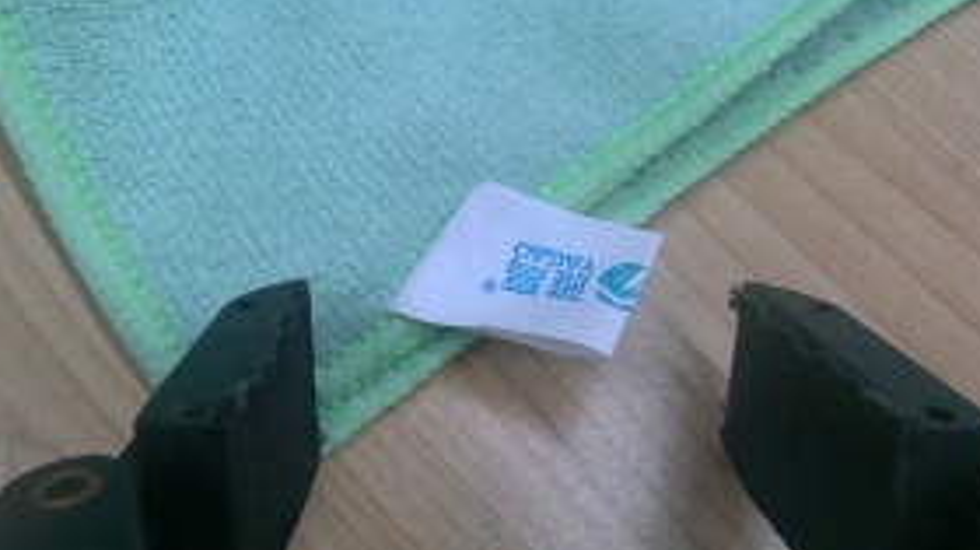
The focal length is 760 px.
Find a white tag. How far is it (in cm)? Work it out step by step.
Location: (533, 271)
Edge pixels: (437, 245), (631, 305)
Size in pixels = √((631 − 437)² + (305 − 245)²) = 203 px
Physical size ≈ 2.7 cm
Depth = focal length × physical size ÷ size in pixels = 760 × 2.7 ÷ 203 = 10.1 cm
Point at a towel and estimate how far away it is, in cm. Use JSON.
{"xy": [285, 54], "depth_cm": 12.8}
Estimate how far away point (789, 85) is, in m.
0.130
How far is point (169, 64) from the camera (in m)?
0.127
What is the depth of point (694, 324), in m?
0.114
